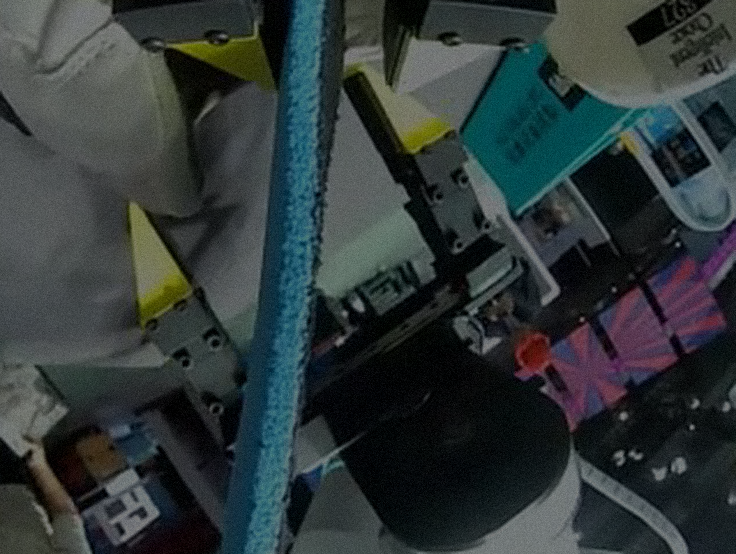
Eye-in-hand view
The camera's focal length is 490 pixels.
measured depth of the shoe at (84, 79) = 0.08 m.
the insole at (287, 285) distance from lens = 0.07 m.
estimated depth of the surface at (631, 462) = 5.60 m.
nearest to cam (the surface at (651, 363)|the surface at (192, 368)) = The surface at (192, 368).
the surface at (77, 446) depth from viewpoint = 4.41 m.
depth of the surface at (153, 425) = 5.38 m.
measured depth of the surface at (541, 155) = 0.56 m.
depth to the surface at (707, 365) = 5.93 m.
